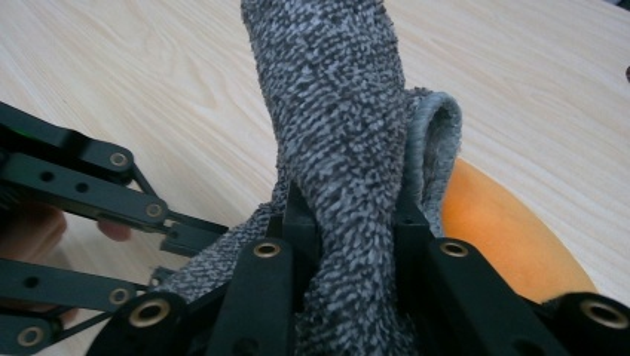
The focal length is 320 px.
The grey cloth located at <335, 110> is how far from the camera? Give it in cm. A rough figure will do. 8cm.
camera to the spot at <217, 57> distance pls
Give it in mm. Roughly 290mm from the viewpoint.
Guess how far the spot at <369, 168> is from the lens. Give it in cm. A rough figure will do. Roughly 7cm.
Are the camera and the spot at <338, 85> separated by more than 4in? No.
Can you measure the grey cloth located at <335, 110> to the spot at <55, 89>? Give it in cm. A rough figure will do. 30cm or so.
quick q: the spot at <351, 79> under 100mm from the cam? Yes.
